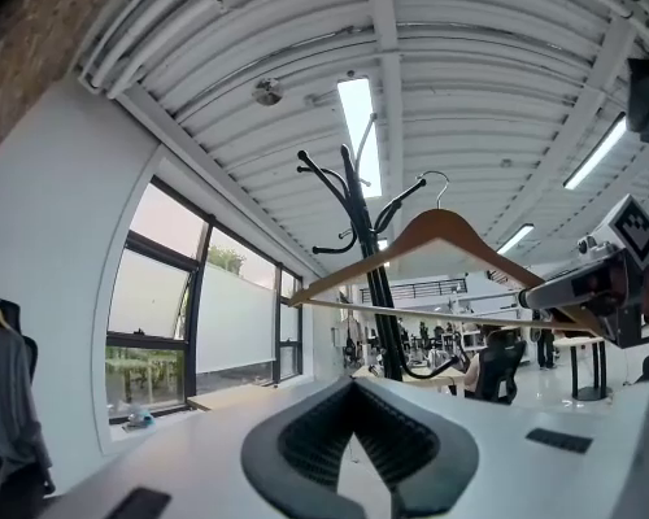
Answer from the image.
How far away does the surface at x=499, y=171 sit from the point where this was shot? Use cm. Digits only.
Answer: 177.9
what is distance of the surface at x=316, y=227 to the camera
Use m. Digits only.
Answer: 3.160
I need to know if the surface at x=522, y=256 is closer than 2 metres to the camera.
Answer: No.
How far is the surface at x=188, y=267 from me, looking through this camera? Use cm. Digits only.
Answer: 192.6
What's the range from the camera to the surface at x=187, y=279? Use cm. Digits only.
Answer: 194.8
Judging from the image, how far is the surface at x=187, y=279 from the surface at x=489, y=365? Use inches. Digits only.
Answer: 121.7
